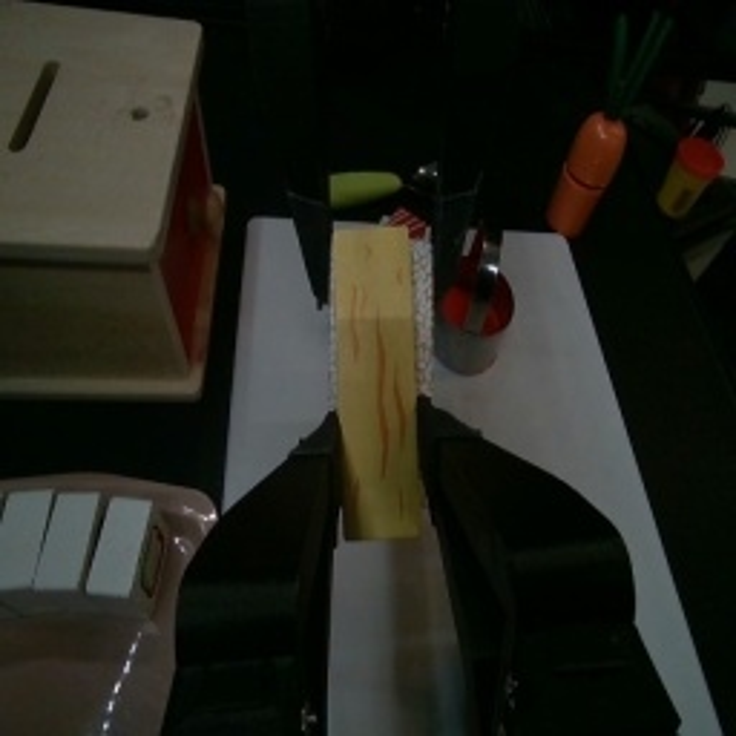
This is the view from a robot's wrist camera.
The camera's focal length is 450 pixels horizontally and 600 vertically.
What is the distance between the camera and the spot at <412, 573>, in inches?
About 10.5 inches.
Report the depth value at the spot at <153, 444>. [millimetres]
About 275 millimetres.
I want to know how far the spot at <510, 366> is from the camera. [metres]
About 0.330 metres.
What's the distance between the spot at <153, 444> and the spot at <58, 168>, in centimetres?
About 12.4 centimetres.
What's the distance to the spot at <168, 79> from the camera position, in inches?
About 9.7 inches.
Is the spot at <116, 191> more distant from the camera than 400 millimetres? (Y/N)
N.
